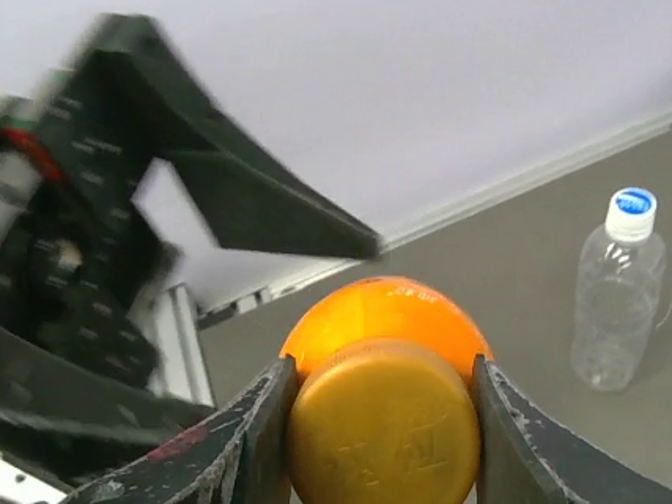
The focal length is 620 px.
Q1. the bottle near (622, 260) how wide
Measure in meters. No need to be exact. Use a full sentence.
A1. The bottle near (622, 260) is roughly 0.06 m across.

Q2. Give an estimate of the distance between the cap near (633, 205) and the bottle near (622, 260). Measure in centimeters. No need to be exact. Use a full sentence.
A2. The segment joining the cap near (633, 205) and the bottle near (622, 260) has a length of 4 cm.

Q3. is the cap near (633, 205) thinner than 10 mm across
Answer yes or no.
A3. No.

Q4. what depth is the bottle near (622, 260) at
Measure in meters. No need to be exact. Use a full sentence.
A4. The camera is separated from the bottle near (622, 260) by 0.44 m.

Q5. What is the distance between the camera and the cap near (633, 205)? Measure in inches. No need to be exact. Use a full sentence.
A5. The camera sees the cap near (633, 205) at a depth of 16 in.

